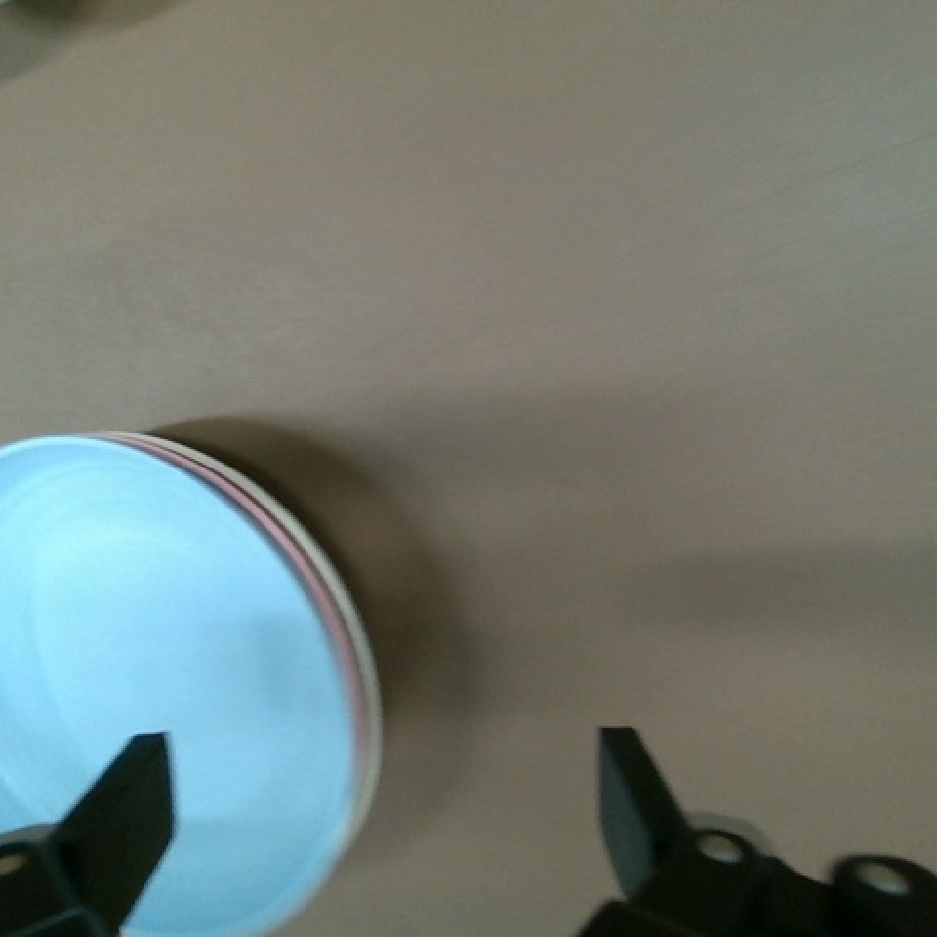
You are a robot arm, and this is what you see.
the cream-beige plate near (x=369, y=674) depth along approach from the gripper tips (inches):
3.8
the cream-beige plate near (x=369, y=674) side-to-side offset relative to the gripper (inches):
left by 0.4
